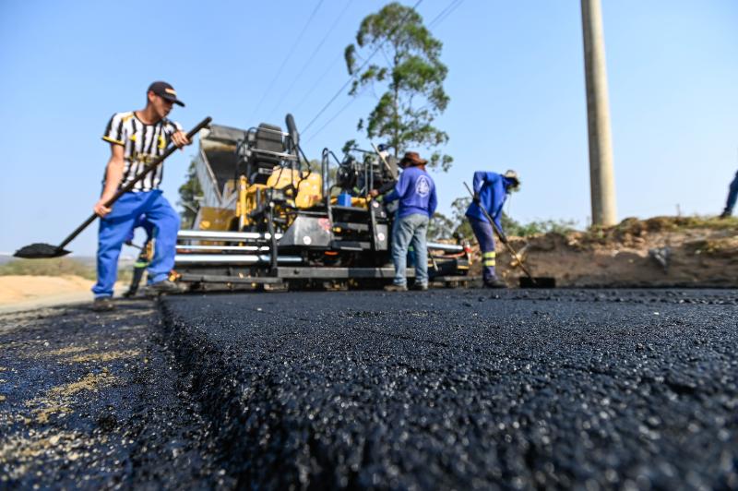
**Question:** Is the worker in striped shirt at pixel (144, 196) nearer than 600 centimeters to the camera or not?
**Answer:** Yes

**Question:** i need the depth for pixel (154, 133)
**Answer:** 359 centimeters

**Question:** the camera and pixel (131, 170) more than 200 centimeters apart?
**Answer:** Yes

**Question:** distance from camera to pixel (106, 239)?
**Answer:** 339 centimeters

